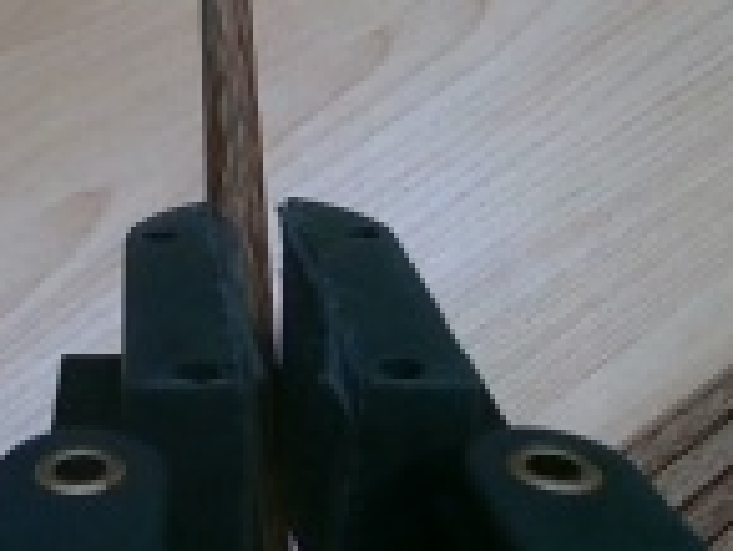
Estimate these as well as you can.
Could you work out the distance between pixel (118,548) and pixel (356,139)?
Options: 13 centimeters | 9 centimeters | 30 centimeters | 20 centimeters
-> 20 centimeters
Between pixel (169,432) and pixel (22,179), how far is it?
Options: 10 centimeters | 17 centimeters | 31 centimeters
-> 17 centimeters
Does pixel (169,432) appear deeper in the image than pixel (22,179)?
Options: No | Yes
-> No
